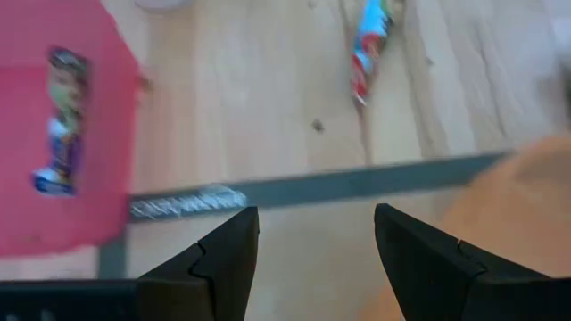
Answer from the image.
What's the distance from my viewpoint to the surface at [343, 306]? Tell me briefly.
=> The camera is 0.211 meters from the surface at [343, 306].
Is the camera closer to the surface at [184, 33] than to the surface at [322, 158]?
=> no
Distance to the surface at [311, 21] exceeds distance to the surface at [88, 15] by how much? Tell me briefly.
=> 0.044 meters farther.
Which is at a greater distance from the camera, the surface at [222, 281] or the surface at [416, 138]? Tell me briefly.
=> The surface at [416, 138], it's more distant.
